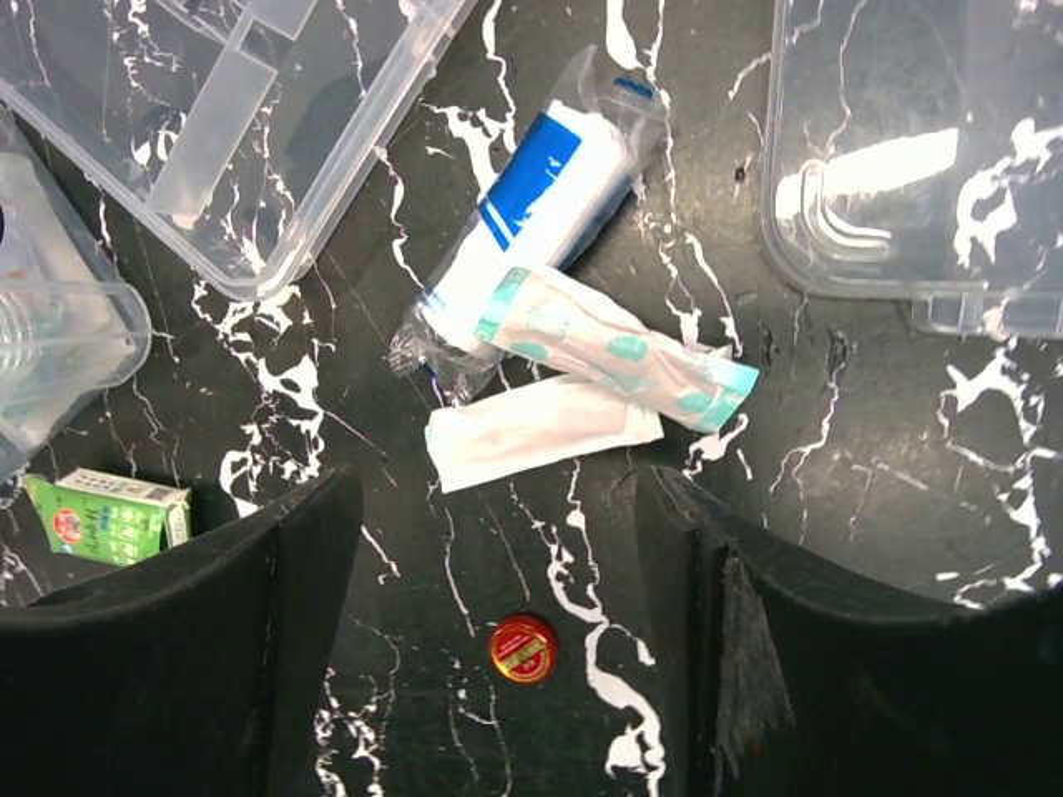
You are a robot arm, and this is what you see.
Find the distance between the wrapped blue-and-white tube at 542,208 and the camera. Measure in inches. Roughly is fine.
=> The distance from the camera to the wrapped blue-and-white tube at 542,208 is 8 in.
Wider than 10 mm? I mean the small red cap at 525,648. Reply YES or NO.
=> YES.
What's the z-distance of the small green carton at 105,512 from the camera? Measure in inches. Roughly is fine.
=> The small green carton at 105,512 has a depth from the camera of 11 in.
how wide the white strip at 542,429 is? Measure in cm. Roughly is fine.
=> The physical width of the white strip at 542,429 comes out to 3 cm.
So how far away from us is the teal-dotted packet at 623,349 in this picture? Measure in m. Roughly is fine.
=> The range from the camera to the teal-dotted packet at 623,349 is 0.20 m.
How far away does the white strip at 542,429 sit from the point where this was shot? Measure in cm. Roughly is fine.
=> In this image, the depth of the white strip at 542,429 is roughly 23 cm.
